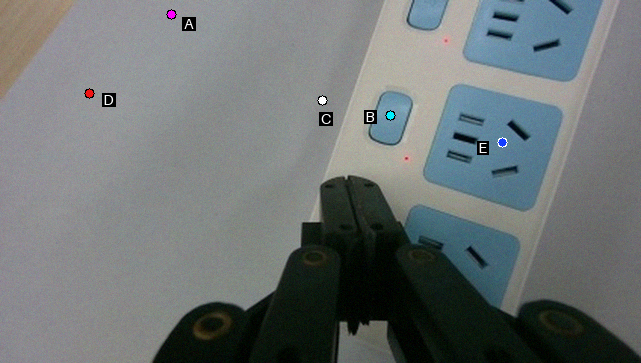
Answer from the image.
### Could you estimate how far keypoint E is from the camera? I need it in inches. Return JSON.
{"estimate_in": 4.1}

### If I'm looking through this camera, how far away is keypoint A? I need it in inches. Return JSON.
{"estimate_in": 6.9}

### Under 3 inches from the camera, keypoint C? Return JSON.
{"estimate": false}

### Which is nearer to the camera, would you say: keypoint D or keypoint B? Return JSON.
{"estimate": "keypoint B"}

